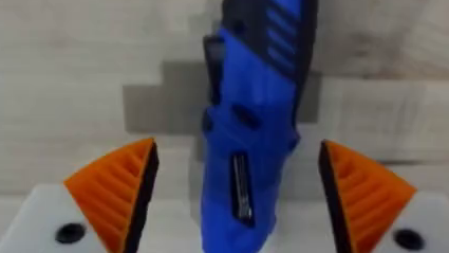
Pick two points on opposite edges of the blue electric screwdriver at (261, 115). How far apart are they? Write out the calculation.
Real size: about 4.7 cm
Edges: (206, 110), (294, 118)
Size in the image = sqrt((294 - 206)^2 + (118 - 110)^2) = 88 px
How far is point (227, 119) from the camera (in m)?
0.199
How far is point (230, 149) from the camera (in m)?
0.205
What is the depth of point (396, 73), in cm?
22.9
